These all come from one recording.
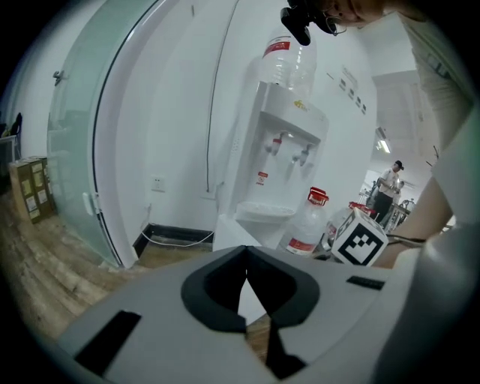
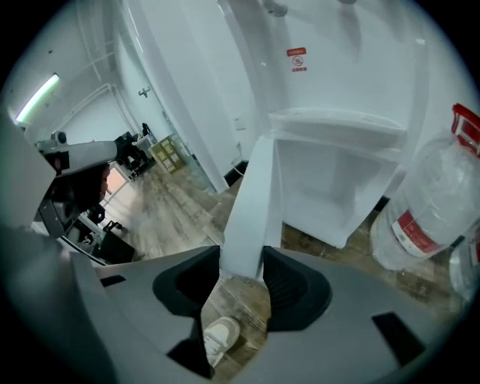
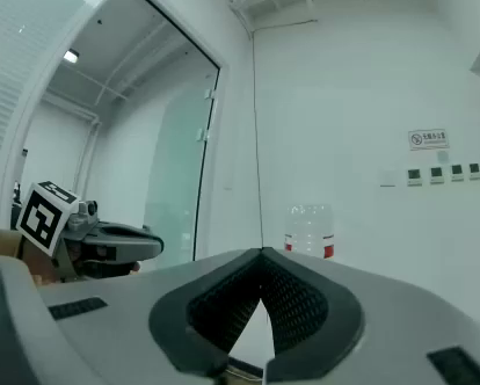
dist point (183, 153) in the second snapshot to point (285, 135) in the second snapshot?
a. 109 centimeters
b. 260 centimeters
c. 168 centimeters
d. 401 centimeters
c.

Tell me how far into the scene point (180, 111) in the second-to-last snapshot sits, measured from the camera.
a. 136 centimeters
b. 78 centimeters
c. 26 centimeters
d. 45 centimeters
d.

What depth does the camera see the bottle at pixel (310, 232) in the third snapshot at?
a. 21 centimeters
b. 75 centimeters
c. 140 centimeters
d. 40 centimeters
b.

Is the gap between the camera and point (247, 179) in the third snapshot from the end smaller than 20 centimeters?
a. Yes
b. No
b.

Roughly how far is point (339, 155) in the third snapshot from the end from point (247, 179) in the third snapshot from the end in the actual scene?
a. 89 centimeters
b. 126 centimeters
a.

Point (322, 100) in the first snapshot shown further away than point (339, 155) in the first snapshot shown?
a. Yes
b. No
b.

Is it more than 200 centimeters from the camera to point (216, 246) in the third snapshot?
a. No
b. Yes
a.

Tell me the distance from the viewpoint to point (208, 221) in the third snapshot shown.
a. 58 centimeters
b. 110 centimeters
b.

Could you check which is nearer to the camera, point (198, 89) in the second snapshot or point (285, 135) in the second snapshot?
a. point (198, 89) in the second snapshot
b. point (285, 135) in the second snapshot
b.

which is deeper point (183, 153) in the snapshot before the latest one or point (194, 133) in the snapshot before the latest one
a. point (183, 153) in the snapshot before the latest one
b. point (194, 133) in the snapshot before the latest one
a.

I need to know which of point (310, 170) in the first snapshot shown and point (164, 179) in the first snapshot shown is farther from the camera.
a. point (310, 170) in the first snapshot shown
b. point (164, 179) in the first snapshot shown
b.

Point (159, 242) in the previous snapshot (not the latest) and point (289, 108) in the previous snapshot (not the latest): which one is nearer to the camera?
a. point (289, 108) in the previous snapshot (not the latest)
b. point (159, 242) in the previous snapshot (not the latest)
a.

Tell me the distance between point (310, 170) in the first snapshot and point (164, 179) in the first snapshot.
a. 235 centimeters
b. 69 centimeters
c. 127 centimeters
b.

